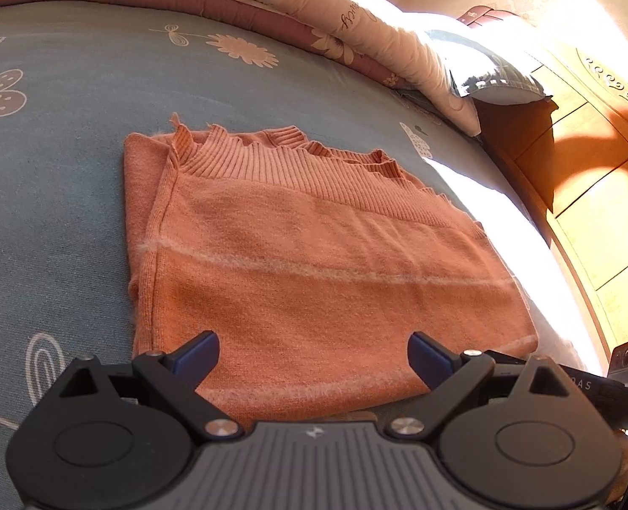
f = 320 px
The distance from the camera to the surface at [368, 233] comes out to 11.9 inches.
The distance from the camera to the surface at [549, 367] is 3.0 inches.
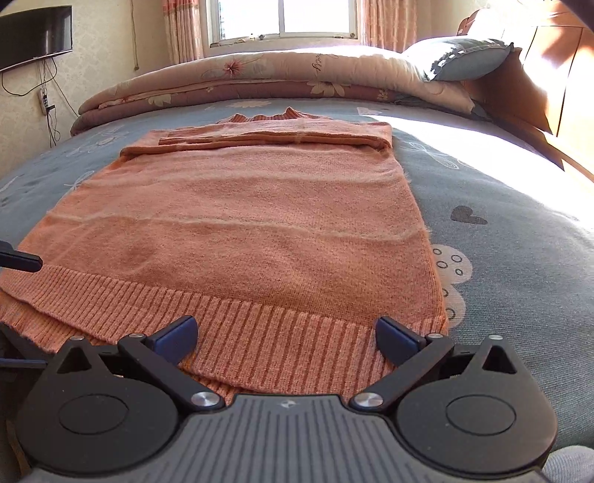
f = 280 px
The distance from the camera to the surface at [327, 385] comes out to 4.8 inches.
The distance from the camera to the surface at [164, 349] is 3.8 inches.
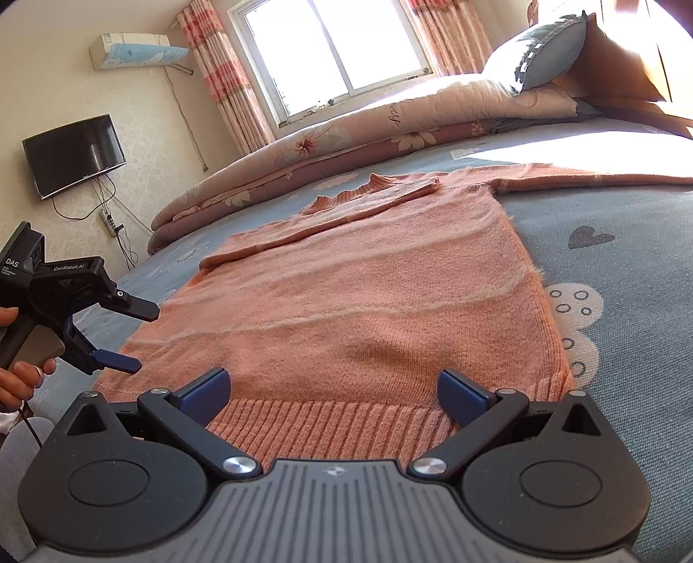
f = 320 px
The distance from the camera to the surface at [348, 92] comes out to 92.4 inches.
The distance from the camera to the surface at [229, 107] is 96.5 inches.
